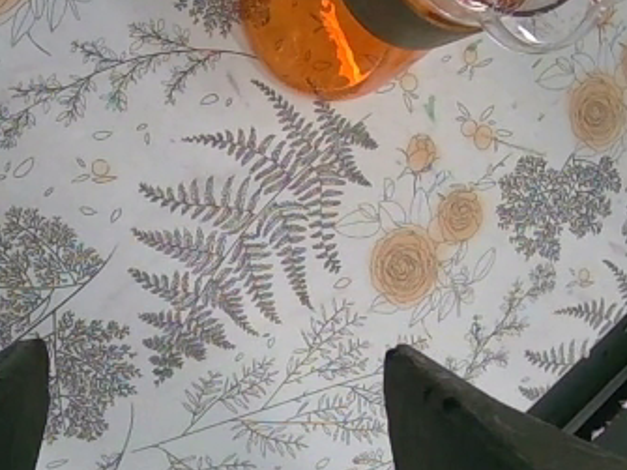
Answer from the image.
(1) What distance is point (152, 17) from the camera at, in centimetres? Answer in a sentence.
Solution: The depth of point (152, 17) is 31.7 centimetres.
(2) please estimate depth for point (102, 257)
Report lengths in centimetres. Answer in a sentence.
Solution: The distance from the camera to point (102, 257) is 31.0 centimetres.
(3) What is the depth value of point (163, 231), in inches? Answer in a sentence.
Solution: In camera coordinates, point (163, 231) has a depth of 12.7 inches.
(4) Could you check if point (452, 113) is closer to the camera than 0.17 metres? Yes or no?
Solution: no
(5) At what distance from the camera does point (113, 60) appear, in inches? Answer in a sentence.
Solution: The distance from the camera to point (113, 60) is 12.2 inches.
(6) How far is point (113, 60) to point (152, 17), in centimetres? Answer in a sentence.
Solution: From point (113, 60) to point (152, 17) it is 2.6 centimetres.
